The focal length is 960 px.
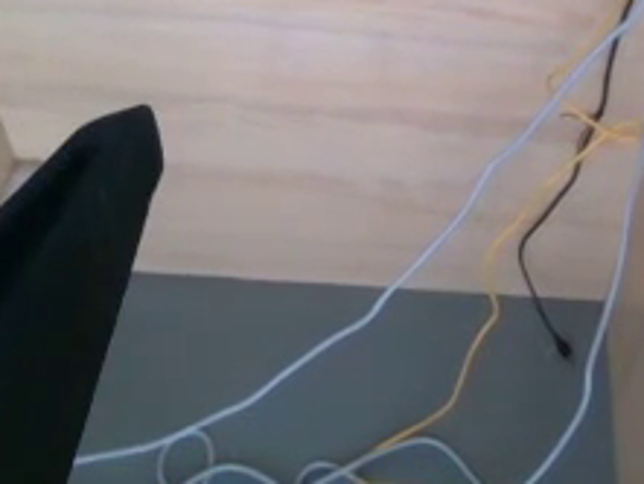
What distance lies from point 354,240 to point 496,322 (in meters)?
0.208

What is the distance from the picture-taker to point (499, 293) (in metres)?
1.276

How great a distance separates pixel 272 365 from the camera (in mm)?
1244

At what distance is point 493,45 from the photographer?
38.66 inches

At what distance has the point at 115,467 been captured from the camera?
1.189 meters

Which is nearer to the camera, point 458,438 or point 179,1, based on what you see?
point 179,1

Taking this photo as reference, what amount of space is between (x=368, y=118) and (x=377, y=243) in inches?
8.28

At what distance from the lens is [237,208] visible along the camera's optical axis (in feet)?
4.025

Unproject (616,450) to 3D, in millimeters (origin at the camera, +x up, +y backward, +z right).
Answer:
(-247, -1146, 348)

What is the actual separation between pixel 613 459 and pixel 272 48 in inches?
24.04

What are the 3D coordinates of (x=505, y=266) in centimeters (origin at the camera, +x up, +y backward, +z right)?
(-3.4, -123.5, 23.4)

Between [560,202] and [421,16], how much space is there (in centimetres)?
30.1

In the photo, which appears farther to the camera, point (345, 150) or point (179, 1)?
point (345, 150)

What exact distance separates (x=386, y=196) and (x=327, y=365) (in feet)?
0.731

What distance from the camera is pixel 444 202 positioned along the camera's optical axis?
3.846ft

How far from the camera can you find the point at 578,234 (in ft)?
3.829

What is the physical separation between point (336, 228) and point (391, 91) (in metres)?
0.239

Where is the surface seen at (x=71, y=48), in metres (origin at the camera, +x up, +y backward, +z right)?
(0.200, -1.065, -0.253)

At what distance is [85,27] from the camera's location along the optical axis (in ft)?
3.425

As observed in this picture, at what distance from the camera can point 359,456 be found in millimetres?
1166
